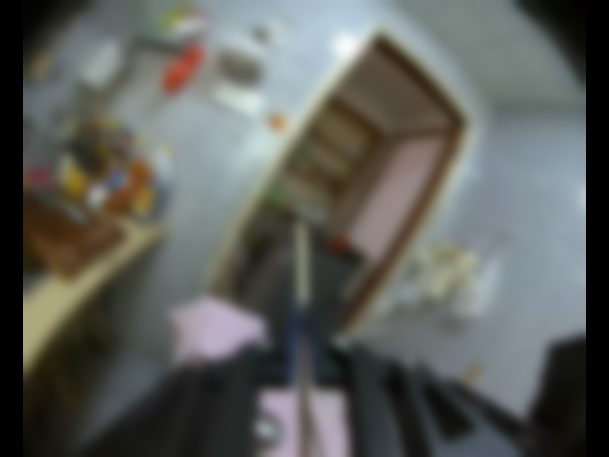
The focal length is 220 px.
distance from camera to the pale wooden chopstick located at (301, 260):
16.1 cm
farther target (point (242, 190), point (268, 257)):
Point (268, 257)
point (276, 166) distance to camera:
70.0 cm
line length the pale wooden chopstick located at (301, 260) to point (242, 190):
59.8 cm
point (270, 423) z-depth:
15.2 cm
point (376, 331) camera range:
89.5 cm
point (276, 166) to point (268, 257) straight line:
92.8 cm
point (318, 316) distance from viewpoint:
9.8 cm
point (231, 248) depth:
77.2 cm
